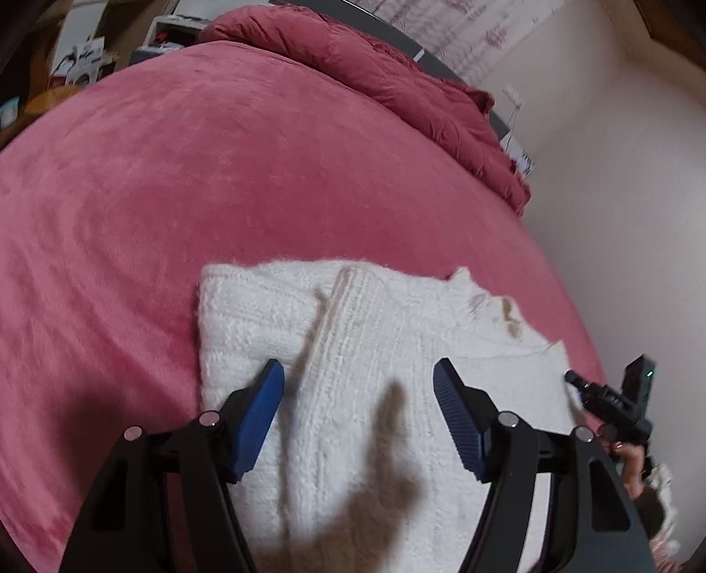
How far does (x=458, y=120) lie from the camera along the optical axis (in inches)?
47.27

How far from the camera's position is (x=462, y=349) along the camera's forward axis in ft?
0.683

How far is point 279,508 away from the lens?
8.4 centimetres

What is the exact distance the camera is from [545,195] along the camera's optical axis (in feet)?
5.848

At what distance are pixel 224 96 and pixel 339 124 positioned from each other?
0.660 feet

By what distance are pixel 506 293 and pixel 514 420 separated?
1.239 feet

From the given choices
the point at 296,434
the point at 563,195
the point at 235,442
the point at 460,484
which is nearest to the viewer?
the point at 235,442

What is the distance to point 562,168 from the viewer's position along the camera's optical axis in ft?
5.426

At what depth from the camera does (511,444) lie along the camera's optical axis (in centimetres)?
5.9

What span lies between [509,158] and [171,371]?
1626 millimetres

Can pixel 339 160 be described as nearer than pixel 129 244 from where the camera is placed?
No

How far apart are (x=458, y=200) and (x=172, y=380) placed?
58.8cm

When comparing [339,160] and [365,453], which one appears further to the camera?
[339,160]

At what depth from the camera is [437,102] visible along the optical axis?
3.571ft

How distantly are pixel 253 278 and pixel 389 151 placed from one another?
42.9 cm

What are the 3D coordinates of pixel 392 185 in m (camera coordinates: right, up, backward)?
(0.053, 0.136, -0.361)

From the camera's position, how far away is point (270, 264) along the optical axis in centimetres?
16.1

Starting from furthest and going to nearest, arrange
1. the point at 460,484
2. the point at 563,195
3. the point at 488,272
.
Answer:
the point at 563,195, the point at 488,272, the point at 460,484

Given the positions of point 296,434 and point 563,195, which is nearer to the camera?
point 296,434

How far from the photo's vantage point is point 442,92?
1139 mm

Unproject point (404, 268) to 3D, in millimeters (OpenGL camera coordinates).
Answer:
(46, 16, -248)

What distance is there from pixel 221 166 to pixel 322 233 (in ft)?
0.322

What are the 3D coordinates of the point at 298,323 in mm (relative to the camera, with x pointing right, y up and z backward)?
(-27, -19, -138)
